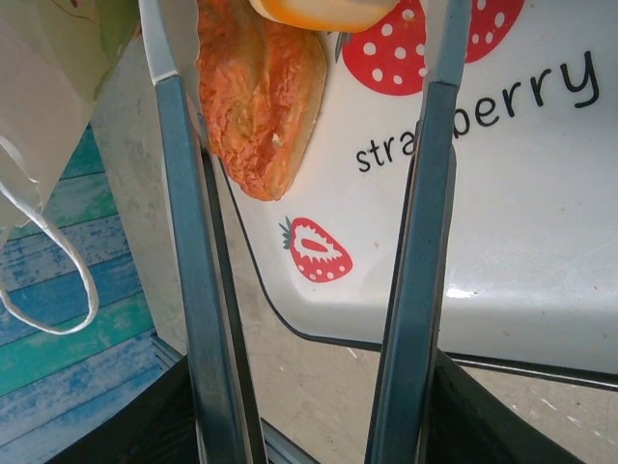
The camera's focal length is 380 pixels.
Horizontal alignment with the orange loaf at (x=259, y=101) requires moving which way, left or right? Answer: left
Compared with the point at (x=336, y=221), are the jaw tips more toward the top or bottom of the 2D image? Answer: Bottom.
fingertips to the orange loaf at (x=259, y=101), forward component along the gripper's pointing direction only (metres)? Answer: 0.149
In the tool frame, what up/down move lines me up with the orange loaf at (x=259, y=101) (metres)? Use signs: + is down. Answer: -0.039
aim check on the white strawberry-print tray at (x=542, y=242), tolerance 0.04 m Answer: No.
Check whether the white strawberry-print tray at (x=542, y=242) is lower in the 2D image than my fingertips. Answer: No.
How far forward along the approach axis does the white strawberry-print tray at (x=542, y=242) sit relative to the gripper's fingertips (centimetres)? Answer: 5.6
